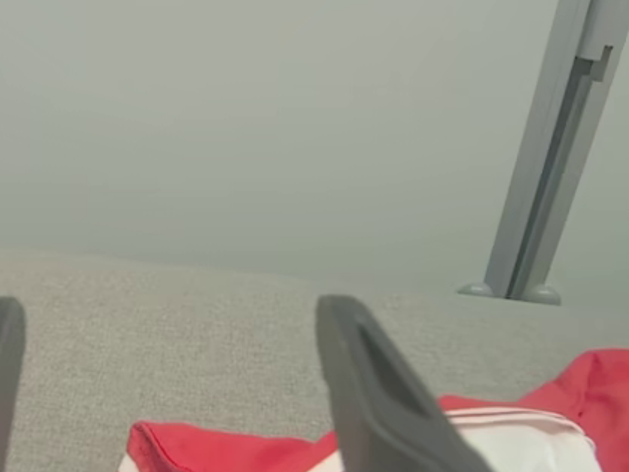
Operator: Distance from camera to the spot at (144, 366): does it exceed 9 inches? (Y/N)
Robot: Y.
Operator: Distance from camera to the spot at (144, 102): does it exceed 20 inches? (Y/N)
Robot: Y.
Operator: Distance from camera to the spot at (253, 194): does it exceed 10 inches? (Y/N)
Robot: Y.
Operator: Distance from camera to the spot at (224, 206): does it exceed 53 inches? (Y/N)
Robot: N.
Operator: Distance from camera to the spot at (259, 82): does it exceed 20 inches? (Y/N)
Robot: Y.
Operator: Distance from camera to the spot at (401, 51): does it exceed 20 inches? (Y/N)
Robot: Y.
